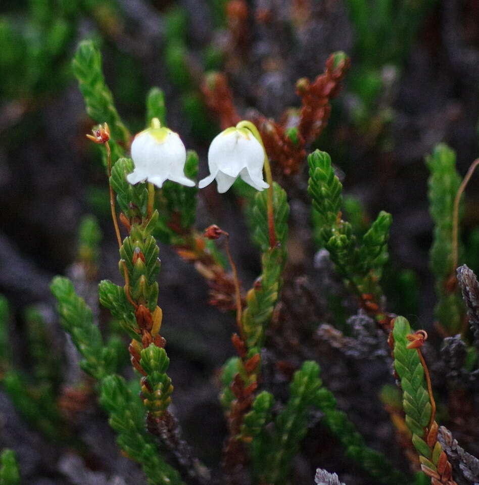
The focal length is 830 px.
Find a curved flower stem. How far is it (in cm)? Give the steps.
Pixel: (116, 225)
Opposite edges: (104, 143), (135, 308)
Apparent size = √((135 - 104)² + (308 - 143)²) = 168 px
Physical size ≈ 1.9 cm
Depth = focal length · physical size / apparent size = 830 · 1.9 / 168 = 9.4 cm
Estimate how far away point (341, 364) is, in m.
0.12
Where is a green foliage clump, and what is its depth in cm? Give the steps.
Pixel: (444, 236)
Opposite edges: (439, 143), (450, 334)
Apparent size = √((450 - 439)² + (334 - 143)²) = 191 px
Physical size ≈ 2.6 cm
Depth = focal length · physical size / apparent size = 830 · 2.6 / 191 = 11.3 cm
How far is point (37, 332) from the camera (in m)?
0.14
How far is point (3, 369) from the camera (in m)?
0.13
